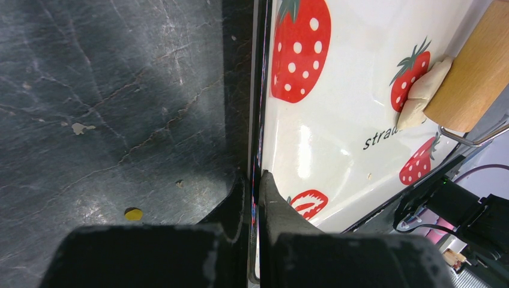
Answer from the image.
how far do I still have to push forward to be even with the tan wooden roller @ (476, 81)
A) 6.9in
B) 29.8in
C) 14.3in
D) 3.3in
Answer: D) 3.3in
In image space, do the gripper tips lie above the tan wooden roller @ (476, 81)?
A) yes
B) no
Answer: B) no
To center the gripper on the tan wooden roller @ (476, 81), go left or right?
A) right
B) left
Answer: A) right
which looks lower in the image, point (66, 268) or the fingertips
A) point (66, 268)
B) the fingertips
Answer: A) point (66, 268)
